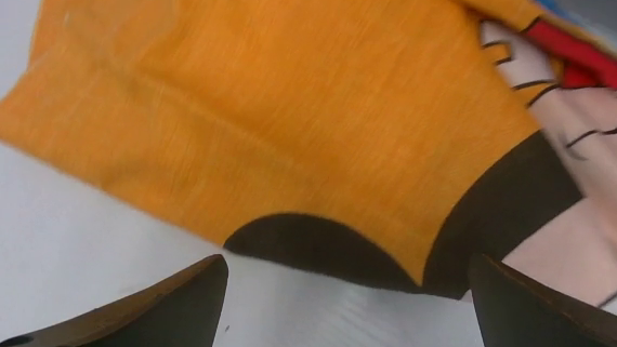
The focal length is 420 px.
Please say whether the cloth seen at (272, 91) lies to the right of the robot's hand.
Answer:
no
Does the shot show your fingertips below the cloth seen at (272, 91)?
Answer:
Yes.
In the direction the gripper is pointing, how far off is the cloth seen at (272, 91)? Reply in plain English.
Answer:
Depth-wise, along the approach, the cloth seen at (272, 91) lies in front of the fingers by 11.0 centimetres.
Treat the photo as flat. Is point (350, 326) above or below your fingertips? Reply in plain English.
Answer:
In the photo, point (350, 326) is below the fingertips.
